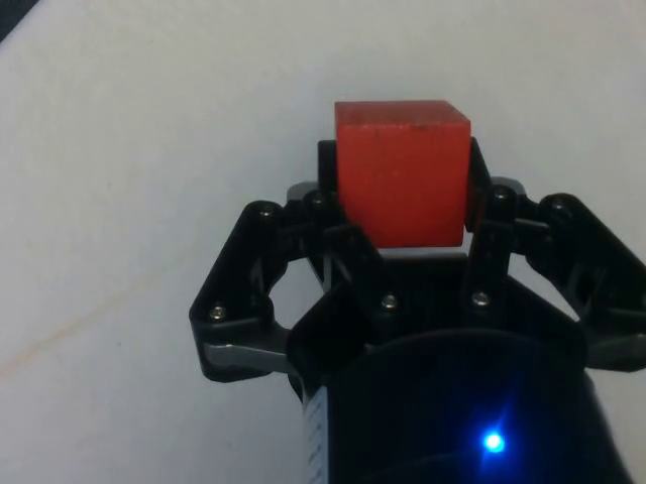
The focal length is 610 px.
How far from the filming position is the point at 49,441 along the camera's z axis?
494 millimetres

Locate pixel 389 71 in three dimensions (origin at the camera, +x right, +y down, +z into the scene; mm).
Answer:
(39, -111, 375)

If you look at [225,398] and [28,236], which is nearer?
[28,236]

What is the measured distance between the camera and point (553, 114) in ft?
1.24

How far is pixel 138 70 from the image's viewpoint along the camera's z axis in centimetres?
38.4

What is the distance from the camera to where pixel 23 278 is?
1.450 ft

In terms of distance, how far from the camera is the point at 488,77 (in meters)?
0.37

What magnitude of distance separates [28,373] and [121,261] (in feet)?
0.41

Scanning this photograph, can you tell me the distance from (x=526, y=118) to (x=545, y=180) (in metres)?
0.04

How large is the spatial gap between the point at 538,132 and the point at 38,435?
43.6cm

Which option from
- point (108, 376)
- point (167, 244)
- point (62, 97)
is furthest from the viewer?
point (108, 376)

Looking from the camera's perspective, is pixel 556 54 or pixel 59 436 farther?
pixel 59 436

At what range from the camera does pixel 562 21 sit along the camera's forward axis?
14.14 inches

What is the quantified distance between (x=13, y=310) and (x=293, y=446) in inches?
9.13

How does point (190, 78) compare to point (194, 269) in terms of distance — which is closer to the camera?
point (190, 78)

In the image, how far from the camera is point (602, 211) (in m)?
0.40

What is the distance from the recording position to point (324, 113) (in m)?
0.39

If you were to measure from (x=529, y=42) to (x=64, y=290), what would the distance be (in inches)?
13.84

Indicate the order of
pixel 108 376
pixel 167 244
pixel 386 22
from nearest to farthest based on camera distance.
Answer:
pixel 386 22 → pixel 167 244 → pixel 108 376

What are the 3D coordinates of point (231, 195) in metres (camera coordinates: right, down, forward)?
(-0.062, -0.039, 0.410)

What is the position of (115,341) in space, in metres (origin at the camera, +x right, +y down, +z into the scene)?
(-0.155, 0.066, 0.457)

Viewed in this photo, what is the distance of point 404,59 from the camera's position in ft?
1.22
